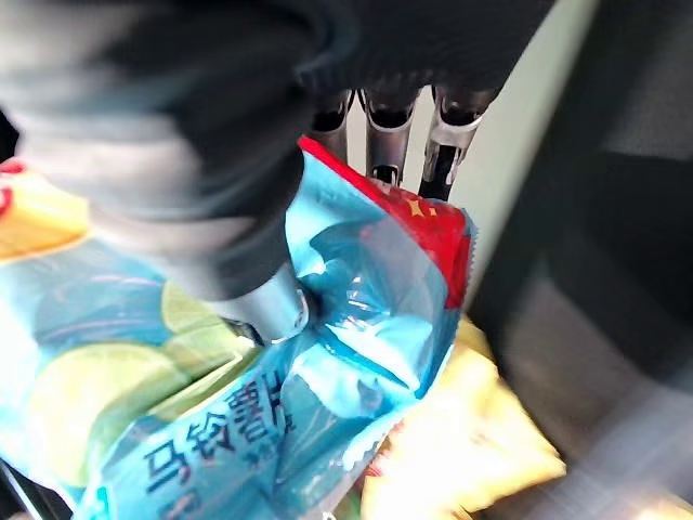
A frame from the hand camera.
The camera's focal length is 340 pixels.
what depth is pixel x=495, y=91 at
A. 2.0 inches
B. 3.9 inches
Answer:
B
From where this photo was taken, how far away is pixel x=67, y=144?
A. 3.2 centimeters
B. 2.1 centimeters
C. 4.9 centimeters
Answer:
C
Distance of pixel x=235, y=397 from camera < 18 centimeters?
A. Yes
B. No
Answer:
A
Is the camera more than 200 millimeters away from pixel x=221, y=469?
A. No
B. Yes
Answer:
A
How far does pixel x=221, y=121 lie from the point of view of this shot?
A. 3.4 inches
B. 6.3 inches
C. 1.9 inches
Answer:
C
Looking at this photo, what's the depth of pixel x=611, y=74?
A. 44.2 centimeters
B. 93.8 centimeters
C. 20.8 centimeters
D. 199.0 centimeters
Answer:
C
